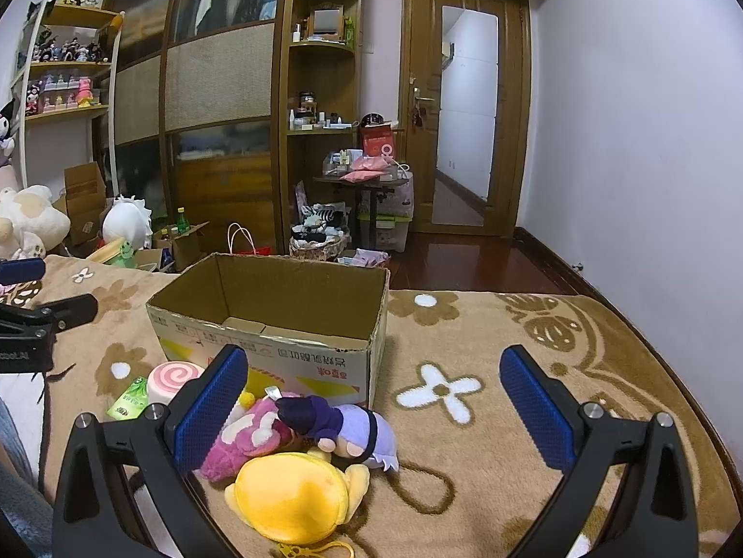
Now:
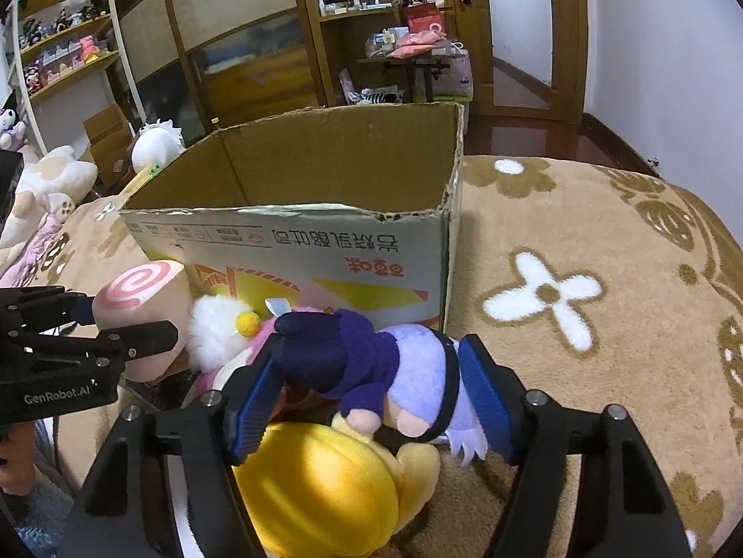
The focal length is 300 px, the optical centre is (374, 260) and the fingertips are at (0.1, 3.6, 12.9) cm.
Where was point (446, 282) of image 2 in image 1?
[369, 382]
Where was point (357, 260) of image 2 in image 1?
[323, 369]
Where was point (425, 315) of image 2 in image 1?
[358, 400]
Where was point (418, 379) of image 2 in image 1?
[355, 426]
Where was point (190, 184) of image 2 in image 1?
[193, 293]
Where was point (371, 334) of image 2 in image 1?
[328, 407]
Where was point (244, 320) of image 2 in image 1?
[245, 397]
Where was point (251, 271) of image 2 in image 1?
[255, 368]
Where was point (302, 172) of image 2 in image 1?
[275, 299]
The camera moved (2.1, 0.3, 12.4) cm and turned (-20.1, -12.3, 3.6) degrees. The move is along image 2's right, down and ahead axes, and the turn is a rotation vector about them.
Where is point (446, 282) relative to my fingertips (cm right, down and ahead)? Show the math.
Same point in image 1: (369, 382)
Lens distortion: too large to triangulate
Depth ~ 13.1 cm
Right of the camera = (x - centre x) * depth / focal length = (446 - 374) * 13.1 / 300 = 3.1 cm
Down from the camera = (y - centre y) * depth / focal length = (282 - 260) * 13.1 / 300 = 1.0 cm
Offset = (right, down, depth) - fingertips = (3.1, 1.0, 13.1) - (0.1, 3.6, 12.9) = (3.0, -2.6, 0.2) cm
Between the fingers? no
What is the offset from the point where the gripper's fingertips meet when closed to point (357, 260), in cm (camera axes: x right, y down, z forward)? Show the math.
Same point in image 1: (323, 369)
Lens distortion: too large to triangulate
Depth ~ 12.9 cm
Right of the camera = (x - centre x) * depth / focal length = (357 - 374) * 12.9 / 300 = -0.7 cm
Down from the camera = (y - centre y) * depth / focal length = (260 - 260) * 12.9 / 300 = 0.0 cm
Offset = (right, down, depth) - fingertips = (-0.7, 0.0, 12.9) - (0.1, 3.6, 12.9) = (-0.8, -3.6, 0.0) cm
Between the fingers? no
